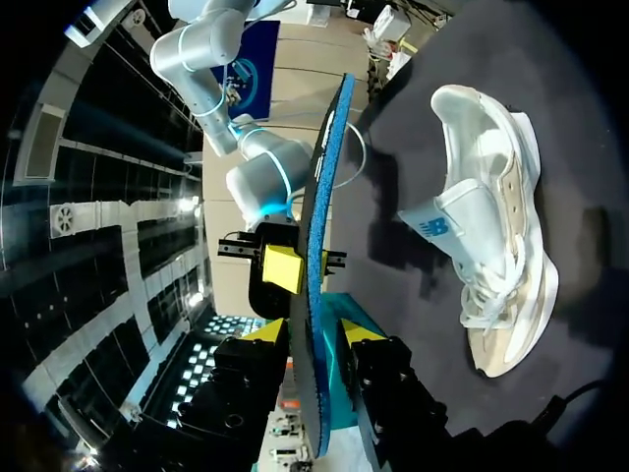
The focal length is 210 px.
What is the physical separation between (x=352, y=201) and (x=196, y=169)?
24.355 ft

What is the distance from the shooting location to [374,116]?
0.508m

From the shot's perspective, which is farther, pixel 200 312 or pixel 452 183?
pixel 200 312

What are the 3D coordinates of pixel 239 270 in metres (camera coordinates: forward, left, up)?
(2.398, 0.893, -0.362)

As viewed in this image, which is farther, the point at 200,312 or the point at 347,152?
the point at 200,312

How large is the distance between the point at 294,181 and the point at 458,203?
0.309m

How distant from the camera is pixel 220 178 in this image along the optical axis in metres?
1.992

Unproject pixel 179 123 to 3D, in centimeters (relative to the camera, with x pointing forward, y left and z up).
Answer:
(474.7, 419.0, 369.3)

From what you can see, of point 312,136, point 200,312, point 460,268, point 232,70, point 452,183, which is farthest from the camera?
point 200,312

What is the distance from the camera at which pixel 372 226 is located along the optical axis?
54.7 centimetres

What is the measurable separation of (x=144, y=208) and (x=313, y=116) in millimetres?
5252

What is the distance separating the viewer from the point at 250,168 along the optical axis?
0.343m

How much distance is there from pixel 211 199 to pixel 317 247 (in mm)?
2315

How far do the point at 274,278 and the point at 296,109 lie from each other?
7.223 feet

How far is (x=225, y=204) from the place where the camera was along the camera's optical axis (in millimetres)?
2108

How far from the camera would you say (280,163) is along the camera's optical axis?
35.0 cm

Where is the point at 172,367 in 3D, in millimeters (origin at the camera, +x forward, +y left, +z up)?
(4879, 4775, -4291)

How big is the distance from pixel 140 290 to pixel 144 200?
250.6cm

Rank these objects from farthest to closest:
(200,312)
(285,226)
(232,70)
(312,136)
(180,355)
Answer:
(200,312) > (180,355) > (312,136) > (232,70) > (285,226)

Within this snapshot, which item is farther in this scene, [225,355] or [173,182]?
[173,182]

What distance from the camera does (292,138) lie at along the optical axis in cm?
191.4

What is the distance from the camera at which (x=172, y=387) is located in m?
4.144

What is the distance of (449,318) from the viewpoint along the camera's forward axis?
0.811ft
